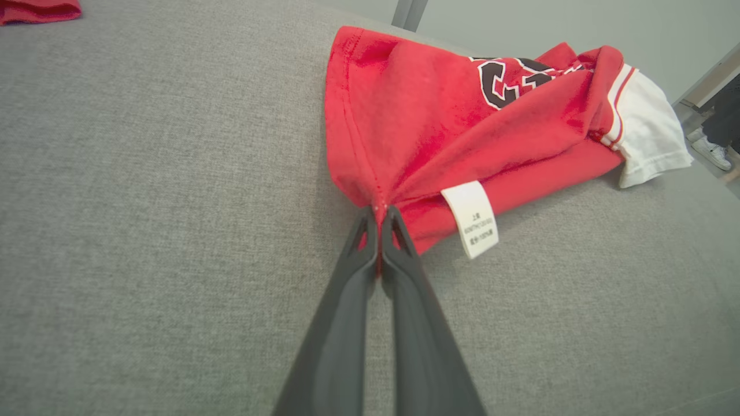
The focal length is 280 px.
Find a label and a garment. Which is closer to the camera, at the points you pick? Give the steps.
Label: pixel (466, 197), depth ≈ 14.8 cm
Garment: pixel (446, 119), depth ≈ 20.0 cm
Depths: 14.8 < 20.0
Answer: label
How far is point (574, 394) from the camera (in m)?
0.144
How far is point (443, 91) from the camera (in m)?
0.213
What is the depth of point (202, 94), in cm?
17.6
